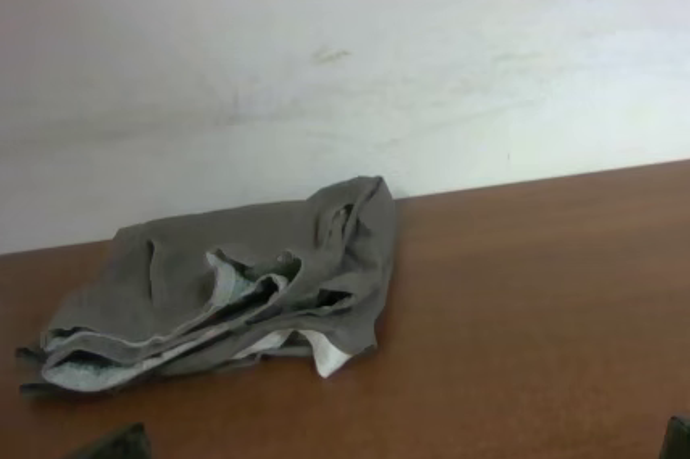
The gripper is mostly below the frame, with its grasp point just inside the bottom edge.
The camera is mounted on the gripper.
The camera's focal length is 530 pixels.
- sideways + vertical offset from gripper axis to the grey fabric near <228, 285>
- left by 13.8 centimetres; down by 11.8 centimetres
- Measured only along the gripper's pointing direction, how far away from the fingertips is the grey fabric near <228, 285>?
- ~27.6 centimetres
